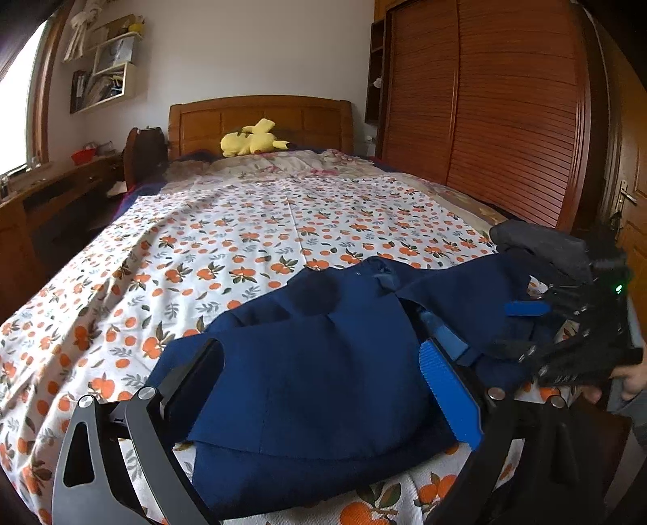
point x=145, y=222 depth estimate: 67.1 cm
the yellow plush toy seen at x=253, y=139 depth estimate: 151.6 cm
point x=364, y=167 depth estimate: 150.1 cm
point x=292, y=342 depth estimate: 24.0 cm
